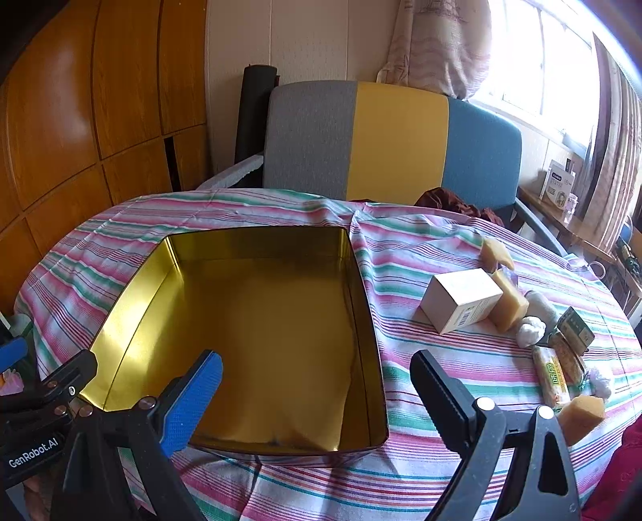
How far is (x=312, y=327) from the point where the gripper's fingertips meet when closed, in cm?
13.9

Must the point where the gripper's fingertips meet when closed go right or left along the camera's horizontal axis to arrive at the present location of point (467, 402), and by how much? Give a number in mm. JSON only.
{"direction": "right", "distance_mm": 52}

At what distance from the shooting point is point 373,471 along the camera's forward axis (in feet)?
0.483

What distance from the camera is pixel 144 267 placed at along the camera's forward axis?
0.892 ft

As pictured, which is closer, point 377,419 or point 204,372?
point 204,372

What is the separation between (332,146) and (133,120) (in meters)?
0.865

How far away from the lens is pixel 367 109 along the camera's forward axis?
2.543 feet

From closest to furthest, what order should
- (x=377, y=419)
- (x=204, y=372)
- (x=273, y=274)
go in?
(x=204, y=372), (x=377, y=419), (x=273, y=274)

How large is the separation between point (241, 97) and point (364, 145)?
2.188ft

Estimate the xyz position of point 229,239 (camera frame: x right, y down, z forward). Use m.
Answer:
(-0.124, -0.059, 0.338)

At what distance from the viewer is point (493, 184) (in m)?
0.759

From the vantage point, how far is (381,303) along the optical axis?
0.978 ft

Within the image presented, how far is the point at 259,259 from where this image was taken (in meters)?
0.356

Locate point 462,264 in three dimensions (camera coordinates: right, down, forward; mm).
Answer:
(253, -27, 371)

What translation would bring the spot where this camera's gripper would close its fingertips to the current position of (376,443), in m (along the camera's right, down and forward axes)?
(0.044, 0.084, 0.019)

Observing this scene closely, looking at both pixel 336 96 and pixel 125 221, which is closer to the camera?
pixel 125 221

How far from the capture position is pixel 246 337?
0.254m

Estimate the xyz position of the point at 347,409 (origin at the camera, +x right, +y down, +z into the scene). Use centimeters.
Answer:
(2.8, 11.5, 19.6)

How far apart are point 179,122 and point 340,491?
1.429 meters

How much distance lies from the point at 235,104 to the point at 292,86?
45.2 cm

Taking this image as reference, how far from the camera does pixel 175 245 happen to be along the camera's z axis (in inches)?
13.22

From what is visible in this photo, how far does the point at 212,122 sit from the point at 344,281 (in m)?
1.396

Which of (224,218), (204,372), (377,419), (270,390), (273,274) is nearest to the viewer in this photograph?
(204,372)

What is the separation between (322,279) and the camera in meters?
0.326

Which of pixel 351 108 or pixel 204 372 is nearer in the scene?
pixel 204 372

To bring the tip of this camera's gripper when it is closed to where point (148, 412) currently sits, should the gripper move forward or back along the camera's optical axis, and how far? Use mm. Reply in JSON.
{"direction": "back", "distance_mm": 69}

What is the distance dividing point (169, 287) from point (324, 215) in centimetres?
29.2
